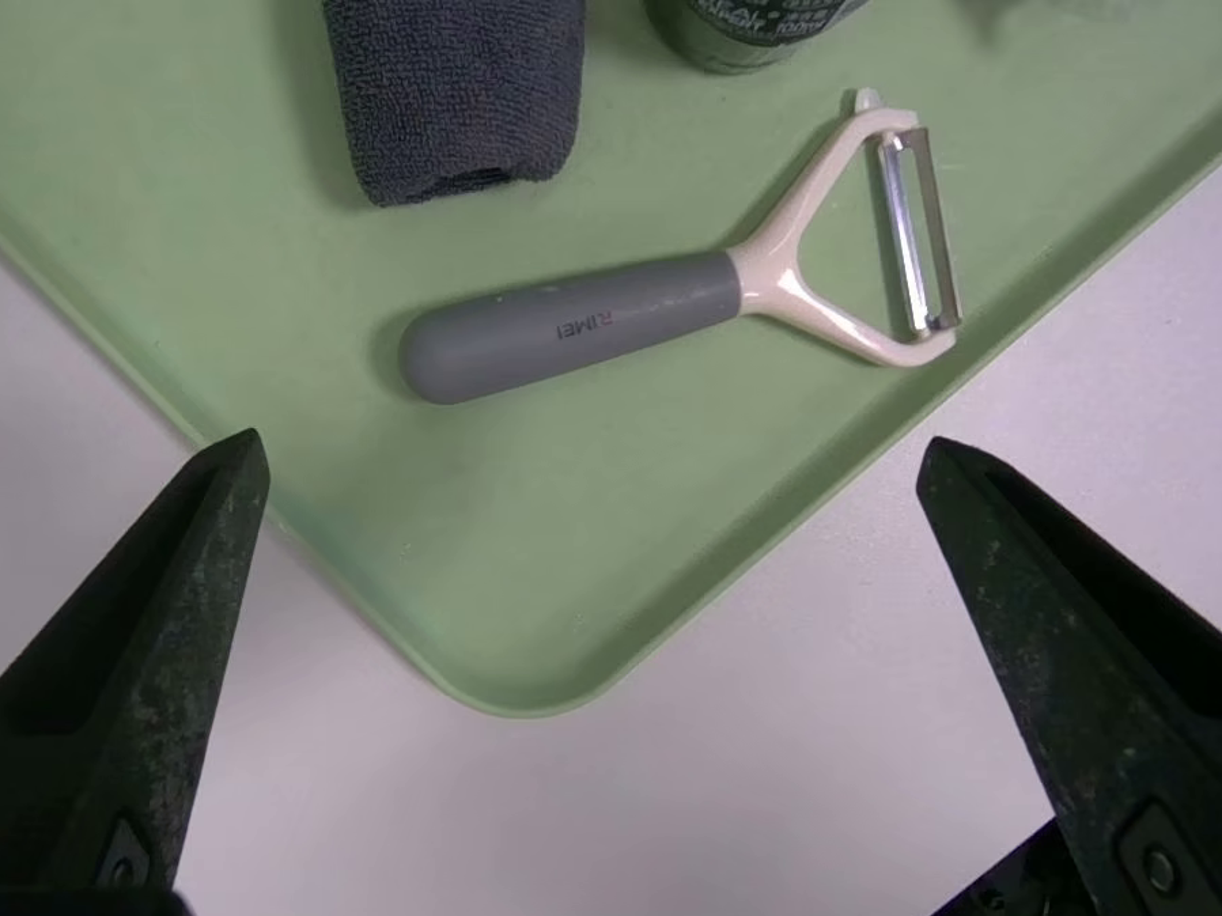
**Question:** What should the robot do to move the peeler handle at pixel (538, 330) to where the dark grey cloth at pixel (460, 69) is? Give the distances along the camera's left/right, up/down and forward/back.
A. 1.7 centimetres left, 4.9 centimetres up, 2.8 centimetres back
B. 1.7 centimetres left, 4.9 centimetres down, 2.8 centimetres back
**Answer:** A.

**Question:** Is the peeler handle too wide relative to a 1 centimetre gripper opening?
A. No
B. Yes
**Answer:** B.

